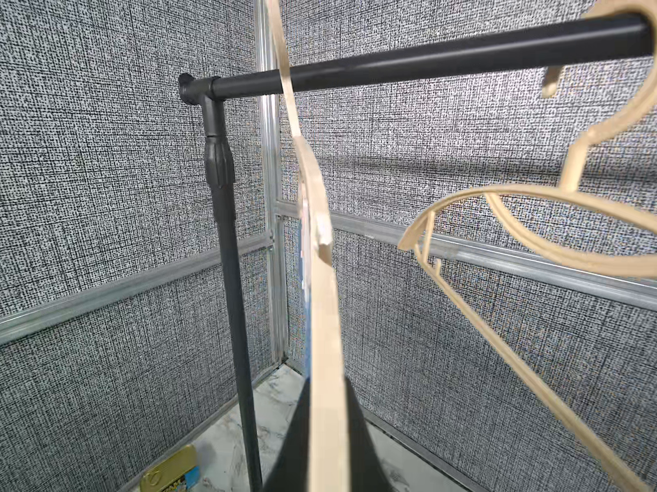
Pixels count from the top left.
point <55, 240> depth from viewpoint = 0.44 m
closest between point <203, 465> and point <559, 450> = Point <559, 450>
distance from camera to point <257, 367> = 0.87 m
